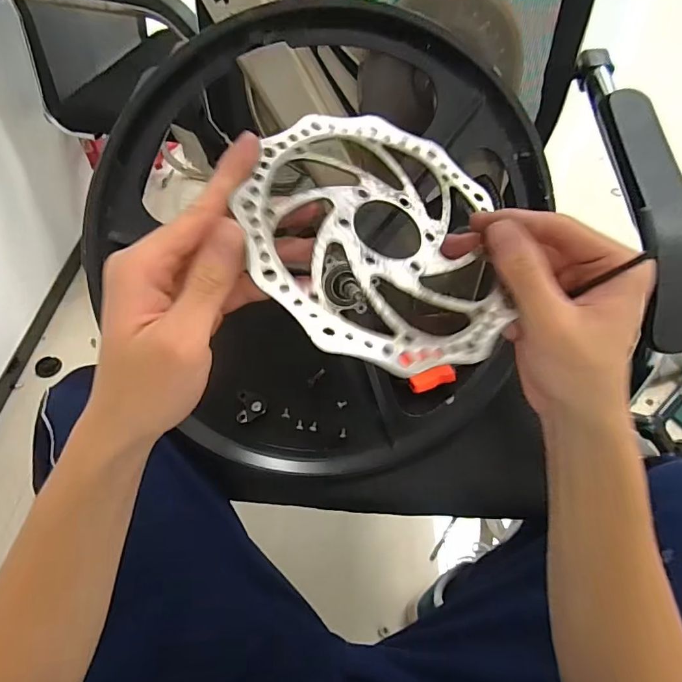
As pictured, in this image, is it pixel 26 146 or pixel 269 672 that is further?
pixel 26 146

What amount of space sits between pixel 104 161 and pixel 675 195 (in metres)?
0.481

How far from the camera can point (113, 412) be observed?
208mm

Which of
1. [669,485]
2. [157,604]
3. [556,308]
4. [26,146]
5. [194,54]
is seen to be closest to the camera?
[556,308]

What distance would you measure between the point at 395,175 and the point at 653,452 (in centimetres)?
101.5

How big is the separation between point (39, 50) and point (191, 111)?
658 mm

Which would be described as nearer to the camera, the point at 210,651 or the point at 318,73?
the point at 210,651

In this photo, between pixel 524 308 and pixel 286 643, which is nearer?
pixel 524 308

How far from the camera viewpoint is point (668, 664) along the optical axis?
0.923 feet

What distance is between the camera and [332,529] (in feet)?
2.762

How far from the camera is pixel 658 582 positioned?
28.4cm

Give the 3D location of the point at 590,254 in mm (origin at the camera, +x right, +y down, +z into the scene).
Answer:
(129, -45, 258)

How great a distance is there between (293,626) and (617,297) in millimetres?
386

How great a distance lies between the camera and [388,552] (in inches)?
32.24

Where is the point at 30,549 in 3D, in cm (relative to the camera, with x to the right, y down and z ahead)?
(-16.0, 10.7, 22.6)

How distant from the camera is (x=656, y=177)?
1.463 ft

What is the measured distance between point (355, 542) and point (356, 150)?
734 millimetres

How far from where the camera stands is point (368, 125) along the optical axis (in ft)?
0.899

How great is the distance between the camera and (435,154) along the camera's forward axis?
0.284 m

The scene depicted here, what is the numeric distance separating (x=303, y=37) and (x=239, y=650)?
1.673 feet

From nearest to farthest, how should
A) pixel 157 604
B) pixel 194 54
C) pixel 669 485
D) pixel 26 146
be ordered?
pixel 194 54
pixel 157 604
pixel 669 485
pixel 26 146

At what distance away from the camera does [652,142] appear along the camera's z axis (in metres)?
0.471

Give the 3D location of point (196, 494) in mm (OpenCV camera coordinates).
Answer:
(-135, 143, 422)
